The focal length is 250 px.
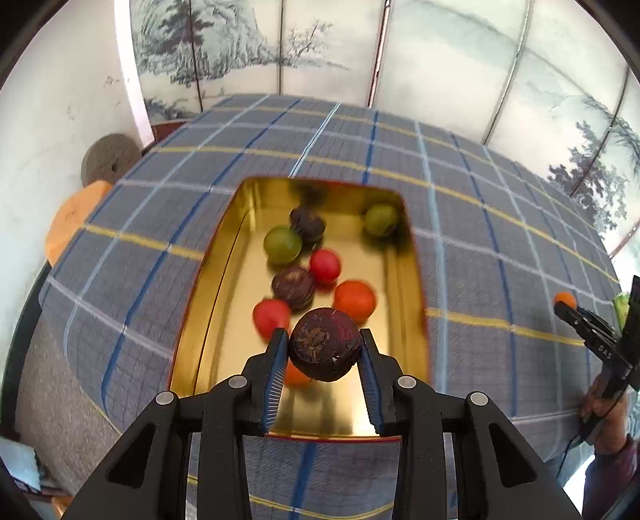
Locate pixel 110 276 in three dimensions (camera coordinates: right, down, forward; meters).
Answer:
(-0.253, 0.017, 0.217)

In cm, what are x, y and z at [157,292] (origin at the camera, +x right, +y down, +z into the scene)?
(-16.9, 3.2, 21.4)

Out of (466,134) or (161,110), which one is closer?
(466,134)

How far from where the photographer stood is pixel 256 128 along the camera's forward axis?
16.97 inches

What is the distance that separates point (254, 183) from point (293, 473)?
276mm

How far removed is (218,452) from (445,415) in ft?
0.22

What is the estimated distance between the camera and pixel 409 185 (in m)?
0.35

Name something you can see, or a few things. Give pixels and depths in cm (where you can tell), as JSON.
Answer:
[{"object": "blue-grey checked cloth", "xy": [460, 224], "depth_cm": 30.6}, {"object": "gold-lined tin", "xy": [223, 280], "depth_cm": 22.5}, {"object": "grey disc", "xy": [109, 160]}, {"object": "painted screen", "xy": [440, 71]}, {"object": "orange cushion", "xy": [71, 220]}, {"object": "dark purple round fruit", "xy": [324, 344], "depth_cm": 10.4}]

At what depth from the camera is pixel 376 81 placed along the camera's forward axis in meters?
0.72

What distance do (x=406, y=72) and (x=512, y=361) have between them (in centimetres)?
92.3

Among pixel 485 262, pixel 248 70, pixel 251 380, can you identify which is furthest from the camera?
pixel 248 70

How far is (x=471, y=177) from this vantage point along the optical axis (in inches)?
15.49

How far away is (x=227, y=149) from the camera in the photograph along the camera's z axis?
0.38 metres

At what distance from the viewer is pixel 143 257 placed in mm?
237

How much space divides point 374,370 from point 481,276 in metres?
0.25

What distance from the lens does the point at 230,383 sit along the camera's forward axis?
0.07 metres

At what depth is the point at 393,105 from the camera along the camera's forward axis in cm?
78.3

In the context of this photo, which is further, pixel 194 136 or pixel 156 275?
pixel 194 136
